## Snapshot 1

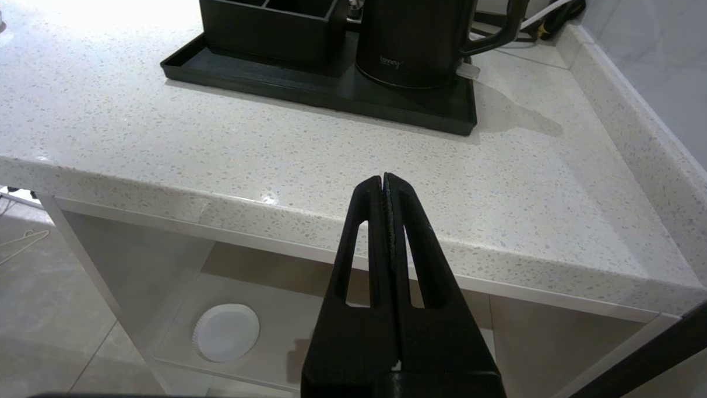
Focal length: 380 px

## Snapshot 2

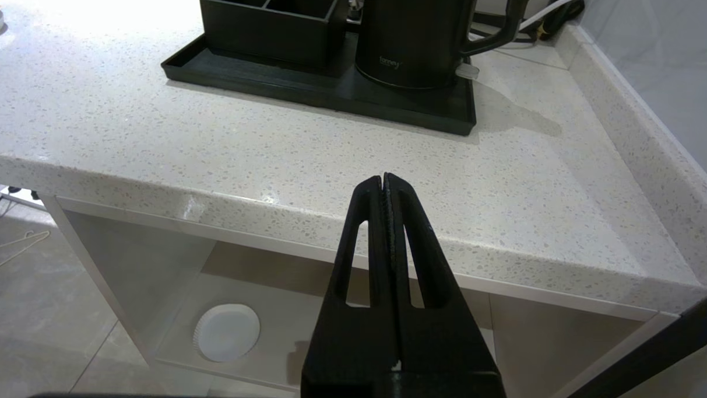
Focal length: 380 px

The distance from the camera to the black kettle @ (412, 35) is 416 mm.
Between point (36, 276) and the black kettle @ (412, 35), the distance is 1415 mm.
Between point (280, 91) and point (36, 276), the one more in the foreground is point (280, 91).
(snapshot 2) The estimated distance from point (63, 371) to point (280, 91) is 1122 mm.
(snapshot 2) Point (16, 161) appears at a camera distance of 302 mm.
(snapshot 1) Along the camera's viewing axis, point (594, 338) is 398 mm out.
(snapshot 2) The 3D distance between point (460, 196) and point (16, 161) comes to 373 mm.
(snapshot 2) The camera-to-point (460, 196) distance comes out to 331 mm.
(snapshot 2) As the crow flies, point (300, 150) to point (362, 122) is 85 mm.
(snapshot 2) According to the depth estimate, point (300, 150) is 351 mm from the camera.
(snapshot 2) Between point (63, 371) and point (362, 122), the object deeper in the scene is point (63, 371).
